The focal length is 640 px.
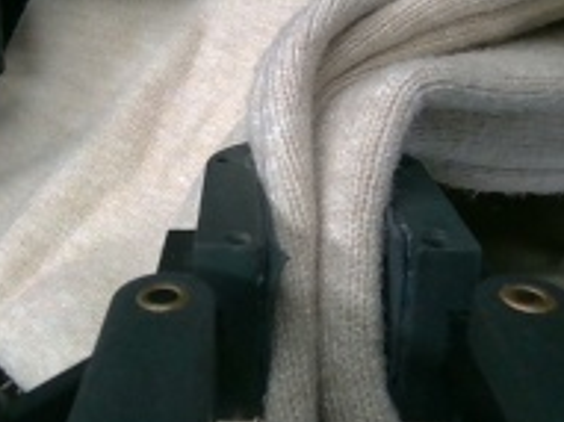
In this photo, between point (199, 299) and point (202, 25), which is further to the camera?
point (202, 25)

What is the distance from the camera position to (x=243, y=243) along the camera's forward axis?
0.084 metres

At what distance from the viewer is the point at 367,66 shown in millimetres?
107

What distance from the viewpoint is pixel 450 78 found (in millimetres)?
97

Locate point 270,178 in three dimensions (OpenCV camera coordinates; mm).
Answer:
(-2, -5, 95)

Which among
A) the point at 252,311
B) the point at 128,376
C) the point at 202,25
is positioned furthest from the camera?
the point at 202,25

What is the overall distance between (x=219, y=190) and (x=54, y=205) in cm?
11.4

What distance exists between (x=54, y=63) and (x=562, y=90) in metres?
0.165

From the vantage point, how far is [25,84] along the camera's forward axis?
21.4cm

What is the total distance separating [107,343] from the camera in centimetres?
6.8

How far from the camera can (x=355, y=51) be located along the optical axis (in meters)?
0.105

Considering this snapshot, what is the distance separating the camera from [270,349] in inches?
3.49

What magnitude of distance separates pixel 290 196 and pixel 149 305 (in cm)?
2.8

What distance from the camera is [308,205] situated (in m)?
0.093

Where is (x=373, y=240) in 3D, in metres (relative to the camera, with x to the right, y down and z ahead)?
(0.013, 0.004, 0.091)

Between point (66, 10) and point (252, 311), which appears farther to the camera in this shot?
point (66, 10)

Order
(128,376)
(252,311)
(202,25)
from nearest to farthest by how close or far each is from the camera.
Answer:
(128,376) → (252,311) → (202,25)

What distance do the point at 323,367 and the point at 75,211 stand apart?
124 millimetres

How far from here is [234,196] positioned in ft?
0.309

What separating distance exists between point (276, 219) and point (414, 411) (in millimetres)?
32

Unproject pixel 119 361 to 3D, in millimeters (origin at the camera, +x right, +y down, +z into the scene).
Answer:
(-16, 15, 65)

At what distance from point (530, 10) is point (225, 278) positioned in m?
0.073

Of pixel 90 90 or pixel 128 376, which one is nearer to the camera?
pixel 128 376
